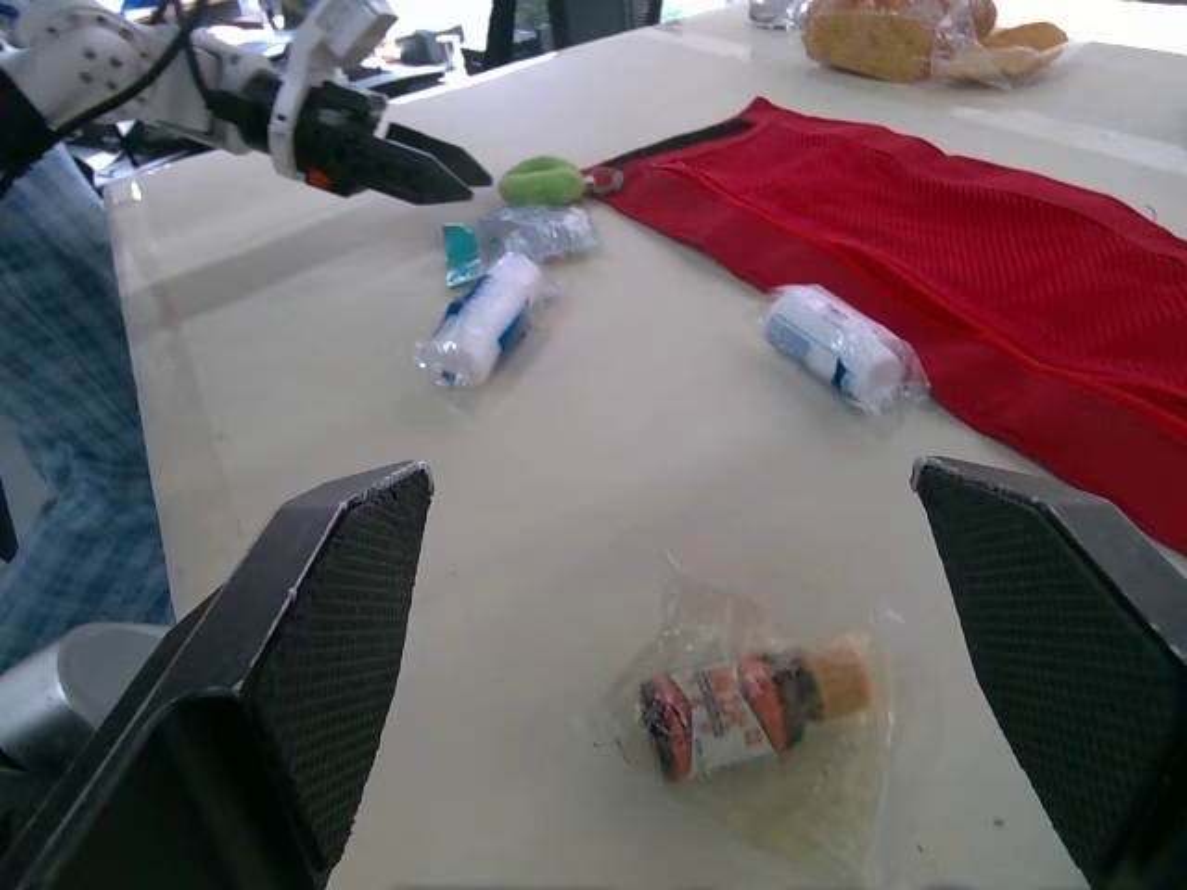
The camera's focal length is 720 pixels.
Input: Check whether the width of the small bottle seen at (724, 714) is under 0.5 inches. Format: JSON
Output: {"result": false}
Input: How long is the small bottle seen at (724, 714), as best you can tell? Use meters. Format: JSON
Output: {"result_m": 0.065}
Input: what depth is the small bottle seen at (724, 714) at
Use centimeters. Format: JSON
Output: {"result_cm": 19.5}
